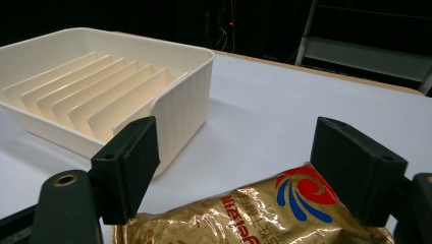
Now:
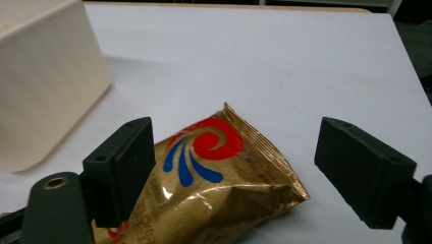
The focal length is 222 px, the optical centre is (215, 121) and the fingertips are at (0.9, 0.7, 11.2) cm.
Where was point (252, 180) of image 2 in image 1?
[355, 226]
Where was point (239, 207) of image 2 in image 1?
out of view
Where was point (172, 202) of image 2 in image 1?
[293, 232]
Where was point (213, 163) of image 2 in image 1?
[320, 206]
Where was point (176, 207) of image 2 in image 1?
[299, 237]
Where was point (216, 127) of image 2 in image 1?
[312, 176]
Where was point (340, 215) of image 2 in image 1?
out of view
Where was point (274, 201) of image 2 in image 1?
out of view
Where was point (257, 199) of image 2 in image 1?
[360, 243]
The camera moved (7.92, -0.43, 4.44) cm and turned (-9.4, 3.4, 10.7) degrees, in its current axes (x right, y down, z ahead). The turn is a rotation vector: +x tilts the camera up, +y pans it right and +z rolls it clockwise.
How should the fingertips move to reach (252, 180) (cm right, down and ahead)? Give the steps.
Match in image 1: (355, 226)
Lens distortion: small
Corrected for the turn = (355, 226) rotated by (9.4, -3.4, -10.7) degrees = (343, 158)
Parallax in x = 343 - 252 = 91 px
Pixels from centre = 343 - 215 = 128 px
Depth = (focal length * move right - pixels from centre * move ahead) / parallax = (222 * 7.92 - 128 * 4.44) / 91 = (1758.24 - 568.32) / 91 = 1189.92 / 91 = 13.1 cm
Right of the camera = (x - centre x) * depth / focal length = (252 - 215) * 13.1 / 222 = 2.2 cm
Down from the camera = (y - centre y) * depth / focal length = (180 - 121) * 13.1 / 222 = 3.5 cm
Offset = (right, down, depth) - fingertips = (2.2, 3.5, 13.1) - (0.9, 0.7, 11.2) = (1.3, 2.8, 1.9) cm
If I closed now, would that point be between the fingertips? no
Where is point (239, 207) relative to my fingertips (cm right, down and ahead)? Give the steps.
Match in image 1: out of view, so can't triangulate
Depth ~ 12.1 cm
Right of the camera = (x - centre x) * depth / focal length = (239 - 215) * 12.1 / 222 = 1.3 cm
Down from the camera = (y - centre y) * depth / focal length = (207 - 121) * 12.1 / 222 = 4.7 cm
Offset = (right, down, depth) - fingertips = (1.3, 4.7, 12.1) - (0.9, 0.7, 11.2) = (0.4, 4.0, 0.9) cm
If I closed now, would that point be between the fingertips? no
